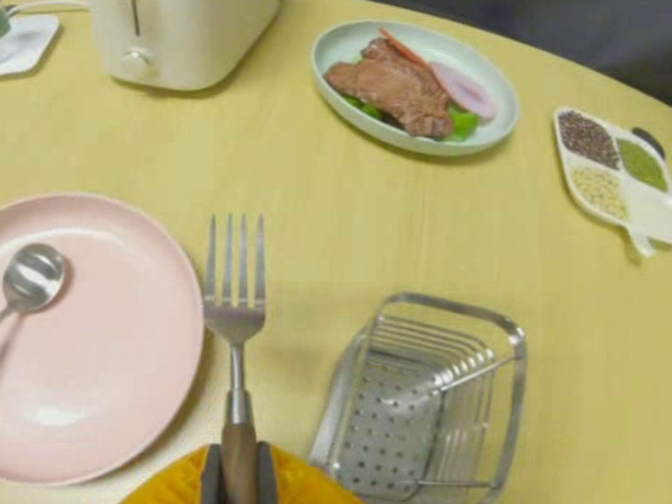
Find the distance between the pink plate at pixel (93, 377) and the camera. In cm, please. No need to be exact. ~25 centimeters.
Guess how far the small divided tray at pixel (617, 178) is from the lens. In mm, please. ~406 millimeters.
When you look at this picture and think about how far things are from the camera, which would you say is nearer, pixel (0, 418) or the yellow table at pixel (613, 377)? Pixel (0, 418).
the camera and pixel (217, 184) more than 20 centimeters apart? Yes.
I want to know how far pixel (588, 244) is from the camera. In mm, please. ~381 millimeters.
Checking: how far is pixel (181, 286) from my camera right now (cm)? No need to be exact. ~28 centimeters.
